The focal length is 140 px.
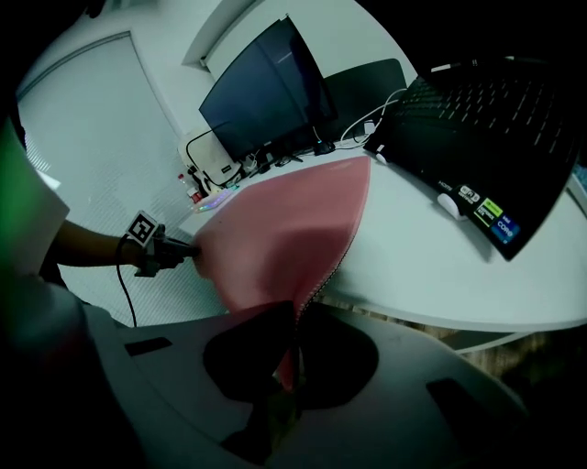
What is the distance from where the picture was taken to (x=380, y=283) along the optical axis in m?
0.096

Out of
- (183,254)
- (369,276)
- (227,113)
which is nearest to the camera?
(369,276)

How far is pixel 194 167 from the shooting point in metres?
0.596

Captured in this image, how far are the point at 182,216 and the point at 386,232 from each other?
968mm

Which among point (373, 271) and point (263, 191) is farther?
point (263, 191)

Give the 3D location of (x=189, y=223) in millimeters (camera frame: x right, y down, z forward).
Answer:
(-516, -50, 579)

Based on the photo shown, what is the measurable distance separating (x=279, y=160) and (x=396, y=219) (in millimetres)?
606

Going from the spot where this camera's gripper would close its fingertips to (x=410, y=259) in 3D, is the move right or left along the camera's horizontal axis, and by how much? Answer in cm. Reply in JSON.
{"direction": "right", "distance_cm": 10.3}

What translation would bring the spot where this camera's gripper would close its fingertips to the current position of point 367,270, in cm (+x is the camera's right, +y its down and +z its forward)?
(6.9, -2.1, 0.3)

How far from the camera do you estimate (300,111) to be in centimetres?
36.4

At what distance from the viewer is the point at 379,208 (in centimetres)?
15.1

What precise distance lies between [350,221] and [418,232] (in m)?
0.072

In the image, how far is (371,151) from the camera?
25.0 centimetres

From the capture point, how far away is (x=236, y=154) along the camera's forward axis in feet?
2.148

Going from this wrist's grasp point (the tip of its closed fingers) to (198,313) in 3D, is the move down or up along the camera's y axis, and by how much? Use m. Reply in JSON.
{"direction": "down", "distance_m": 0.505}

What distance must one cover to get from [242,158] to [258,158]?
0.333 ft

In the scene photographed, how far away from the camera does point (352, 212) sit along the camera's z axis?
158mm

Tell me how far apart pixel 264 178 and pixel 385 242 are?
1.678 ft

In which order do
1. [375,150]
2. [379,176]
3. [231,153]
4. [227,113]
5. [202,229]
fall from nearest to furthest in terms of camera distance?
[379,176], [375,150], [202,229], [227,113], [231,153]

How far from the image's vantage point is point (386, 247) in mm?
114

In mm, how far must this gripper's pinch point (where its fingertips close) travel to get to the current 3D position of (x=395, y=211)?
147

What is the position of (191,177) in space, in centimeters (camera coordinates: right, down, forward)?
(-64.2, -34.8, 70.4)

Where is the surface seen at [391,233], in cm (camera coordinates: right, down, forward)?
(9.5, 0.0, 12.1)

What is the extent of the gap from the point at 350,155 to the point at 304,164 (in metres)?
0.162

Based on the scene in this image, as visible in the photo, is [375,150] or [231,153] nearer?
[375,150]

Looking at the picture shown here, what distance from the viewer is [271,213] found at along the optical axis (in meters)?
0.240
